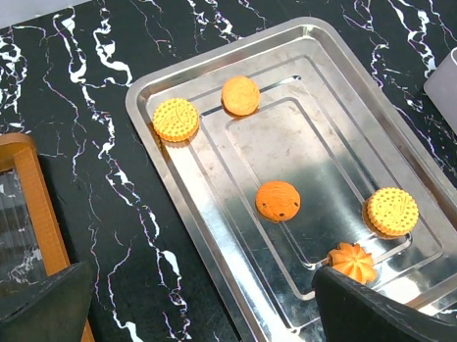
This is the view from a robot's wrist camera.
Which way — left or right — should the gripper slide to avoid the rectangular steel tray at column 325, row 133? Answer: Left
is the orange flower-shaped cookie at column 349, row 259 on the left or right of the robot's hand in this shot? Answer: Right
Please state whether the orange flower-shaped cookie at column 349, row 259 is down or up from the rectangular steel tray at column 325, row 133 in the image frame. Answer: Down
